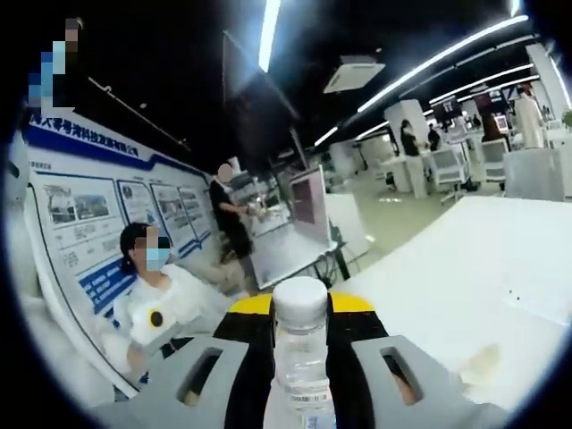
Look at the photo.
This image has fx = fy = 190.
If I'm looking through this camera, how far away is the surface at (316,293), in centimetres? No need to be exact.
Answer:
10
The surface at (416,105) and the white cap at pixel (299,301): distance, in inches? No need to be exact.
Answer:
219
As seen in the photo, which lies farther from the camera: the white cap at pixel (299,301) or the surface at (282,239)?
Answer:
surface at (282,239)
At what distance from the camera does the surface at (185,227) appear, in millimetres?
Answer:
2986
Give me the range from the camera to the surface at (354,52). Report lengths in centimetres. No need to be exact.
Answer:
209
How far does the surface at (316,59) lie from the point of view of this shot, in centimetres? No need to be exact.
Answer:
217
